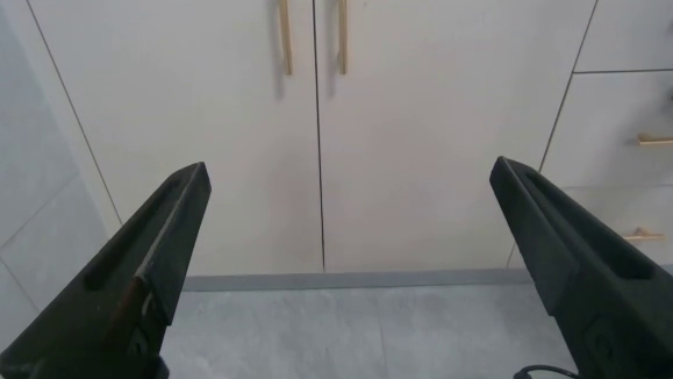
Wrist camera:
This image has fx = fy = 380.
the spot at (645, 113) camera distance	62 cm
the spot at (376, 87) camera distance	57 cm
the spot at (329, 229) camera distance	74 cm
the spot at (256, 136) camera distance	61 cm
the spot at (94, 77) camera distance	53 cm
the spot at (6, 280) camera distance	47 cm
